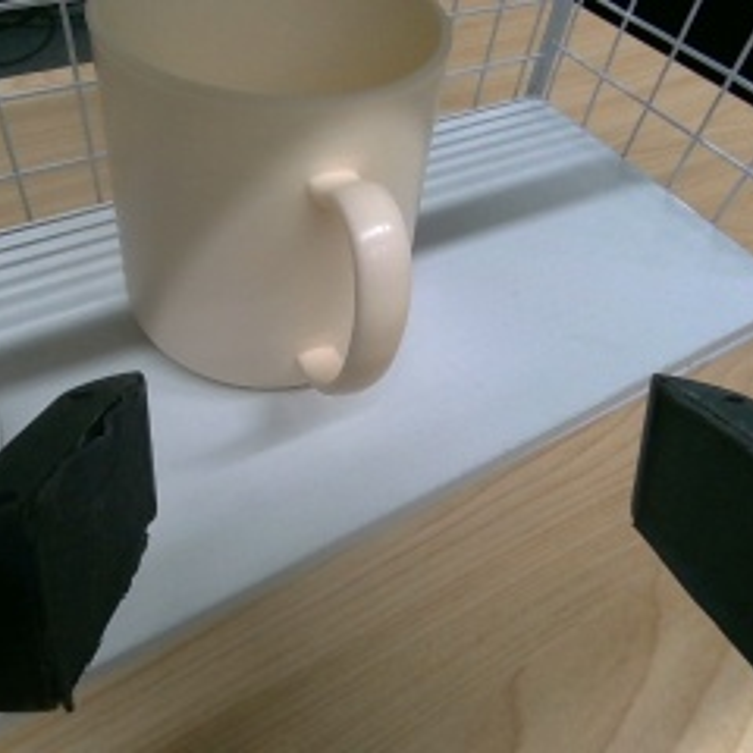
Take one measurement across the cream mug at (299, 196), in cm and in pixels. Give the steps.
Actual size ≈ 7.4 cm
Endpoints: (114, 196), (418, 196)
Size in pixels = 418 - 114 = 304 px
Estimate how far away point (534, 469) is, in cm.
21.1
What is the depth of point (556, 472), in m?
0.211
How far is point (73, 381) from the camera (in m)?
0.194
